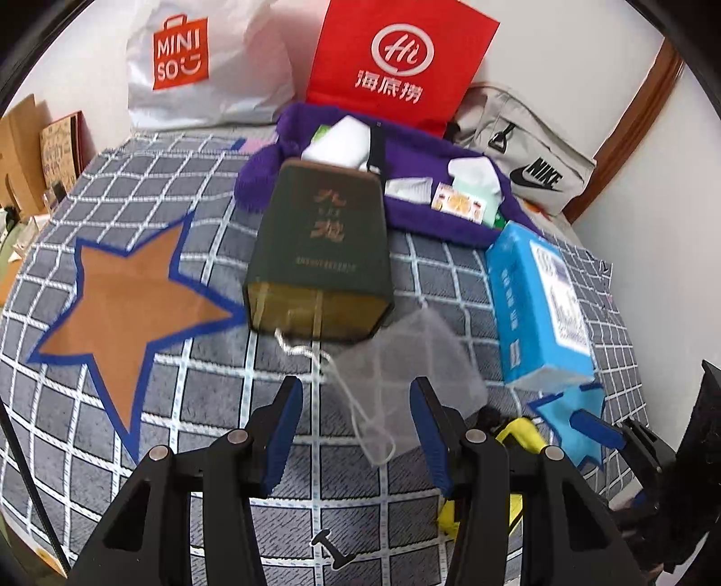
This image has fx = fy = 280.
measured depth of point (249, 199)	0.211 m.
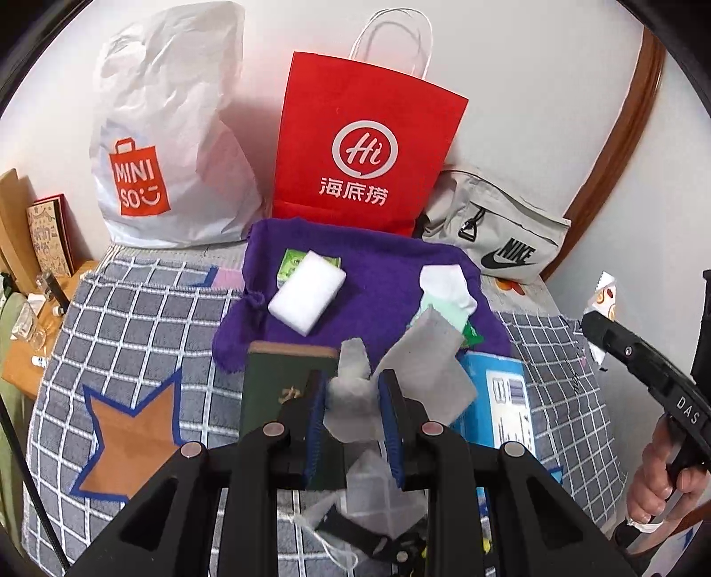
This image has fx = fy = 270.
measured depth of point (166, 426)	0.196 m.
